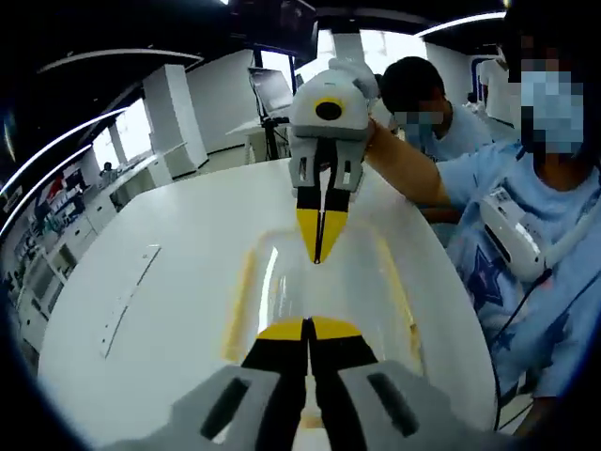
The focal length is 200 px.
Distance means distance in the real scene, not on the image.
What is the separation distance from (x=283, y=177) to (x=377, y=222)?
323 millimetres

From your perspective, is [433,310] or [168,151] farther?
[168,151]

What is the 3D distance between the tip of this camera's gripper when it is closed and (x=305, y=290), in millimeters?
129

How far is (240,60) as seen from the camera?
10.052 feet

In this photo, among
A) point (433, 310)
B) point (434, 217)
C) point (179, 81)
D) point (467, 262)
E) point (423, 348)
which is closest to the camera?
point (423, 348)

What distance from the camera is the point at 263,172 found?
62.0 cm

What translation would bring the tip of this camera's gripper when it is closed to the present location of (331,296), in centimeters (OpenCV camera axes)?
(3.6, 3.9, 11.1)

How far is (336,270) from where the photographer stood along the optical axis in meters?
0.27

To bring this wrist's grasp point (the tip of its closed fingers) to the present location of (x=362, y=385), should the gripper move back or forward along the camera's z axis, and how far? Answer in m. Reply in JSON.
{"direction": "back", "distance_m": 0.078}

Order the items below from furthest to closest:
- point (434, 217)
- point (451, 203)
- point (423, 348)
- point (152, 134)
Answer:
point (152, 134), point (434, 217), point (451, 203), point (423, 348)

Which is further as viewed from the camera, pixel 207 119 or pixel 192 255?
pixel 207 119

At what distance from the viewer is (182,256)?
34.2cm

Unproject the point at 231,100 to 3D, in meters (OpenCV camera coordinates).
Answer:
(-1.665, -2.814, 3.601)

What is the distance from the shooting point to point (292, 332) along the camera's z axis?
0.295 ft

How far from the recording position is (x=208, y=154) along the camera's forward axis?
4.34 m

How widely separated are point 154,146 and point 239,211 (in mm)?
4659

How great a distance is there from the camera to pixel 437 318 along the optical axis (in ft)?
0.58

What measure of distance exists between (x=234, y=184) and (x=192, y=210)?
15.6 centimetres

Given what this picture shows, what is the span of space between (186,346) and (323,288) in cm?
20.6

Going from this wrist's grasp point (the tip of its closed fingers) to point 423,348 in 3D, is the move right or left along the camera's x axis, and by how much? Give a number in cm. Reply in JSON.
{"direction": "right", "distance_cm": 13.1}

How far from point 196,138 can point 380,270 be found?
4607 mm

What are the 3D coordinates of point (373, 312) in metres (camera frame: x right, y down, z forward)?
(0.080, 0.103, 0.207)

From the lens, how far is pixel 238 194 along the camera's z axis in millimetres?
521

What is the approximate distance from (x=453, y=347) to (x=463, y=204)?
27.2 cm

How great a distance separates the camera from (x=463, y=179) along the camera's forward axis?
27.3 cm

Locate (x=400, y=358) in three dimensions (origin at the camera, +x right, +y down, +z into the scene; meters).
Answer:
(0.099, 0.139, 0.154)
